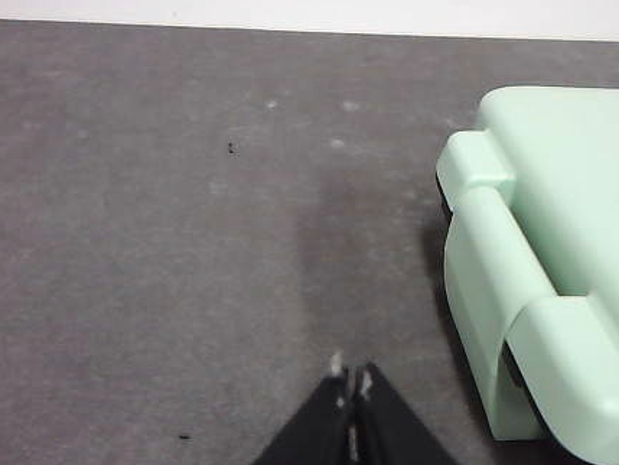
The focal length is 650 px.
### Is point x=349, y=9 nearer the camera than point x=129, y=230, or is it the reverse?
Point x=129, y=230.

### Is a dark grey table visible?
Yes.

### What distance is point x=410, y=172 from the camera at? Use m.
About 0.436 m.

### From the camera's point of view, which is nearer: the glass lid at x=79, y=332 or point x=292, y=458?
I don't see a glass lid.

